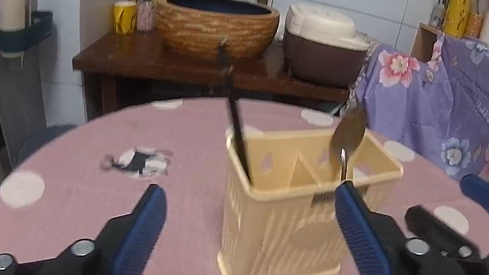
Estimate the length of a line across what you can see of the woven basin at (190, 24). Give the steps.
Physical size ~ 34.2 cm
Opposite edges: (156, 21), (273, 36)
Apparent size = sqrt((273 - 156)**2 + (36 - 21)**2) = 118 px
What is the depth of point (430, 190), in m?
0.452
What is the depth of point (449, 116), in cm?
89.2
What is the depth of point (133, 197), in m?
0.358
